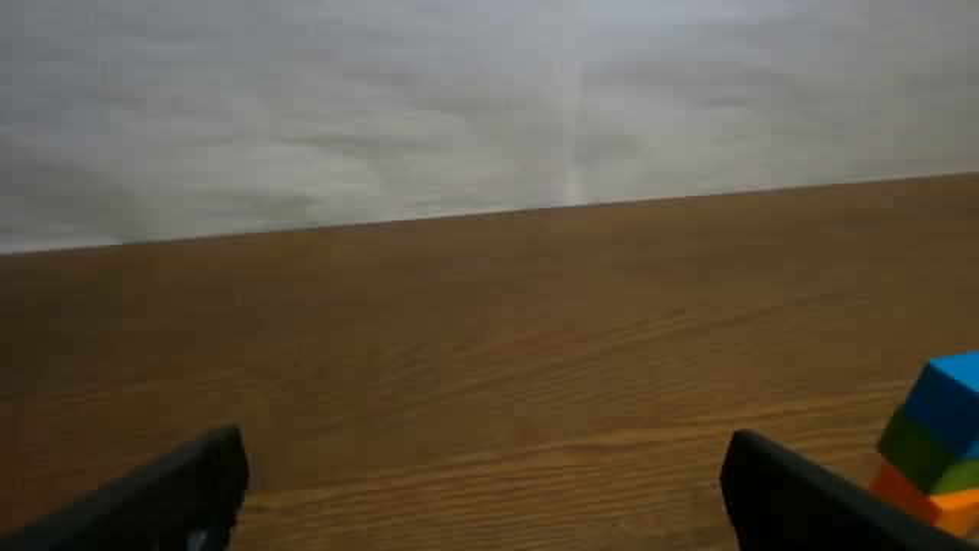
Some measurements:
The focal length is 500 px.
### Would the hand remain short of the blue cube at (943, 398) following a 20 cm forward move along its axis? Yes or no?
No.

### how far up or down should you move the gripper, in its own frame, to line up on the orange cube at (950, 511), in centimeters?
10.7 cm down.

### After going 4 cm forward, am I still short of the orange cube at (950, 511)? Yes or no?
Yes.

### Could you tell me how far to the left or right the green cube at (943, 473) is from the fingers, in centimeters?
19.1 cm to the right.

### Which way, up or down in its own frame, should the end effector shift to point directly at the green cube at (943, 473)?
Down.

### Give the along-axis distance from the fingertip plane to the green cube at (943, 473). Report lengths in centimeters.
Approximately 8.2 cm.

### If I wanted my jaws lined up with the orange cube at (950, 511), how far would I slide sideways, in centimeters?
19.7 cm to the right.

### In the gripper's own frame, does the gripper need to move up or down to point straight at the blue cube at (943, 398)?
Down.

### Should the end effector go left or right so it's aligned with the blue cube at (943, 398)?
Right.

